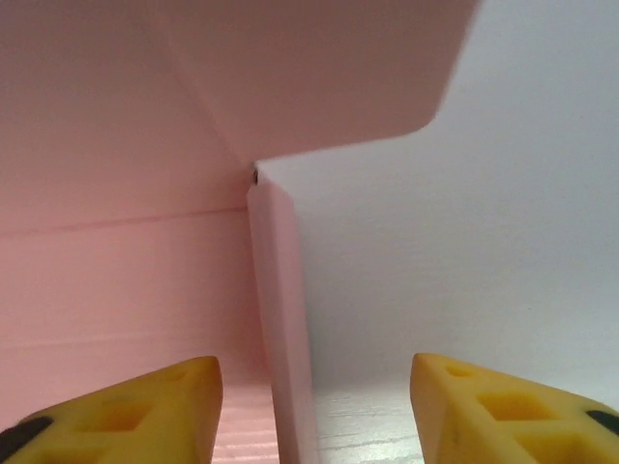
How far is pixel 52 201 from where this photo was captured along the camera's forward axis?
0.13m

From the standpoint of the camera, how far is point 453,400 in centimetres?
7.2

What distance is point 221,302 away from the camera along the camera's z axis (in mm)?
124

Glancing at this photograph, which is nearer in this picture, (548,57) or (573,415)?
(573,415)

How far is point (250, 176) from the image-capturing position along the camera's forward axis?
0.12 m

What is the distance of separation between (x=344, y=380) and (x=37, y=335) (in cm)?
10.4

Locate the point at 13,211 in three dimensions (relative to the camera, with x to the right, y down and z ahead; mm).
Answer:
(-101, -7, 127)

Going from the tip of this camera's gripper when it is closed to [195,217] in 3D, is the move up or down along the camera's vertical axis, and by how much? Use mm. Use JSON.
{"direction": "up", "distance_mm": 40}

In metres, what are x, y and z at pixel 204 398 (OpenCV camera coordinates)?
(-0.024, 0.038, 0.086)

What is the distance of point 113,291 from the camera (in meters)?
0.12

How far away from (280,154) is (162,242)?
4.9cm

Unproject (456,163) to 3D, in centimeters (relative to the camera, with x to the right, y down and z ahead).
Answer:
(4.8, -2.2, 12.4)

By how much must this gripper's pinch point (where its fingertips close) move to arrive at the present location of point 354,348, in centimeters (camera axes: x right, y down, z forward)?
(1.3, 0.2, 2.8)

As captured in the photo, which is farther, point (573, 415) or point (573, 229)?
point (573, 229)

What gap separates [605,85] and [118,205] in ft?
0.55

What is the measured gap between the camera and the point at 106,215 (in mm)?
126

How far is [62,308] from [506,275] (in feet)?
0.48

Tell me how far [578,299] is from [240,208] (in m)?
0.11

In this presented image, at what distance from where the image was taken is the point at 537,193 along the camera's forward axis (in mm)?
122

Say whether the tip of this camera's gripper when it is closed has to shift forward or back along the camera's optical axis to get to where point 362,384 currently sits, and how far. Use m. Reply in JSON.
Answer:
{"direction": "forward", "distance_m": 0.027}

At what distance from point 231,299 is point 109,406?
0.06 metres

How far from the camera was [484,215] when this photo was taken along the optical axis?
123mm

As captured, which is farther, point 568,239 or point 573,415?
point 568,239

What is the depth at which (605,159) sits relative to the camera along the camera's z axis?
0.401 ft

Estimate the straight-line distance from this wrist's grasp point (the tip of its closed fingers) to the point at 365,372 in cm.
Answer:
3.3
